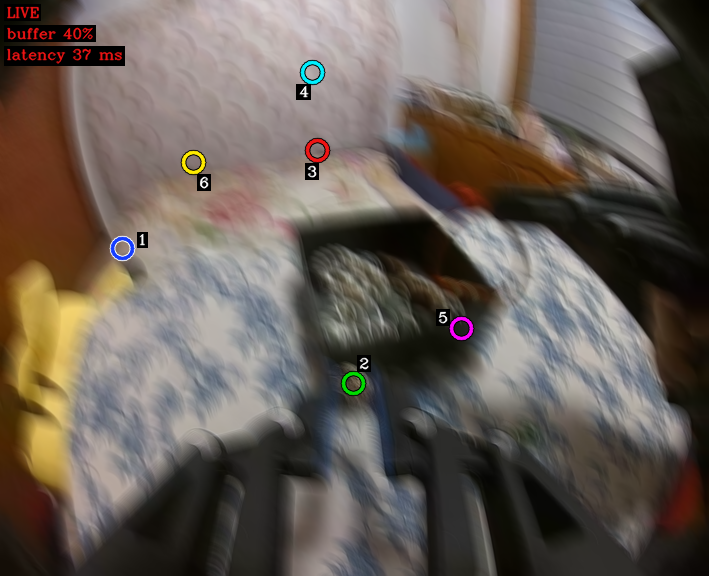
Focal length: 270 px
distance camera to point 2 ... 12 cm
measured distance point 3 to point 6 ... 93 cm
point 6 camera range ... 149 cm
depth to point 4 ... 137 cm
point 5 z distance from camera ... 18 cm
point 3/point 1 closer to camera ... point 1
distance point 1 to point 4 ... 164 cm
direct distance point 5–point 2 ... 10 cm
